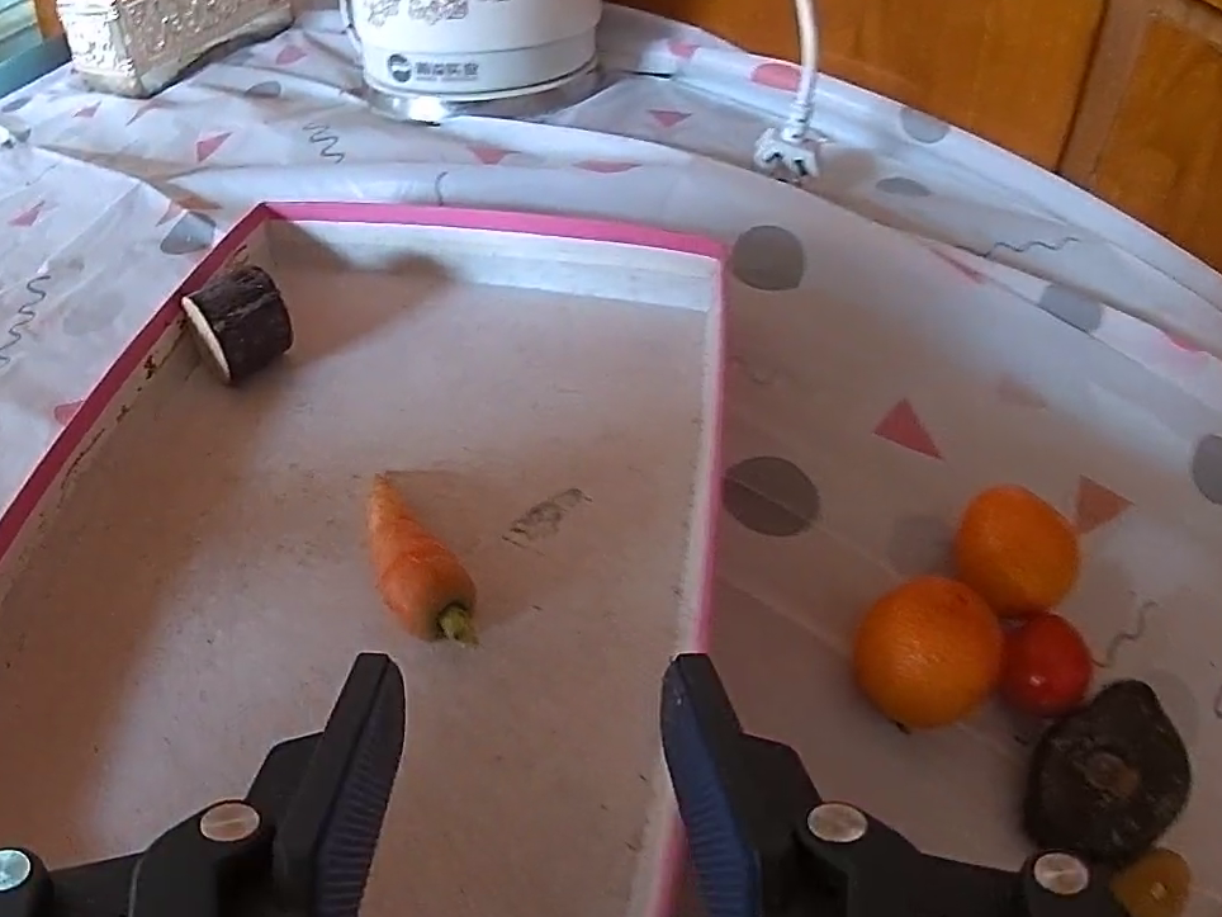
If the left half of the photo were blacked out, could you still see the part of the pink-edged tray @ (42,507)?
No
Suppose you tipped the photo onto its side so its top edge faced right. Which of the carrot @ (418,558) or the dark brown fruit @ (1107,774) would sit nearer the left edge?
The dark brown fruit
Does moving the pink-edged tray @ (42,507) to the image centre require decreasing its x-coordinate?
No
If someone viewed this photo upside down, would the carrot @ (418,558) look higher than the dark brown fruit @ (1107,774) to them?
No
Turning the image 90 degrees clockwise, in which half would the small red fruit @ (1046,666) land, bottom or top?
Bottom
